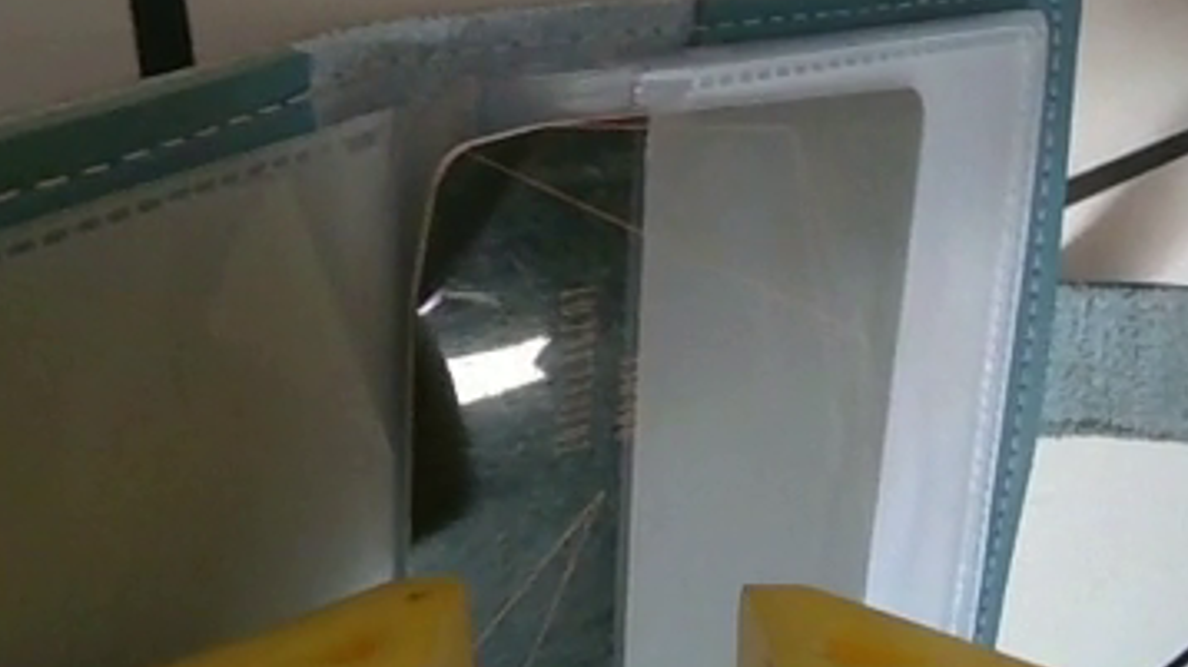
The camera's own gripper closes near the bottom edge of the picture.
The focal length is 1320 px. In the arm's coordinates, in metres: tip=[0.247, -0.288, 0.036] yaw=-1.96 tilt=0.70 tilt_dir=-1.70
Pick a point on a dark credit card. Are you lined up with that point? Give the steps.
Dark credit card: pixel (542, 426)
Going straight down, the gripper lands at: (484, 552)
Offset right in the image ≈ 0.006 m
Offset up in the image ≈ 0.009 m
Image right, in the arm's axes = (cos(yaw), sin(yaw)) = (cos(-1.96), sin(-1.96)) = (-0.379, -0.925)
Image up, in the arm's axes = (-sin(yaw), cos(yaw)) = (0.925, -0.379)
Move = offset right × image right + offset up × image up = 0.006 × (-0.379, -0.925) + 0.009 × (0.925, -0.379) = (0.006, -0.009) m
New position = tip + move = (0.247, -0.288) + (0.006, -0.009) = (0.253, -0.297) m
Distance to move = √(0.006² + (-0.009)²) = 0.011 m
Lined up (within 0.02 m)? 0.011 < 0.02, so yes
